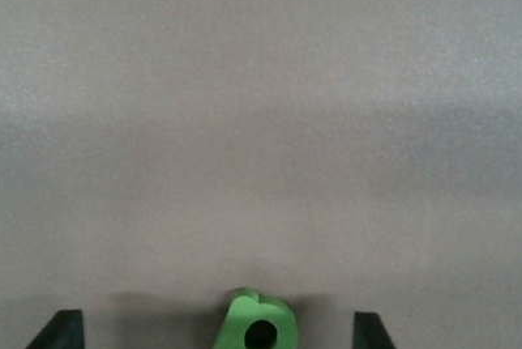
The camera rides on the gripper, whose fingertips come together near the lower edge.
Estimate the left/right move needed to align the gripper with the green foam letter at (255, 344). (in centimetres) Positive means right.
1.2
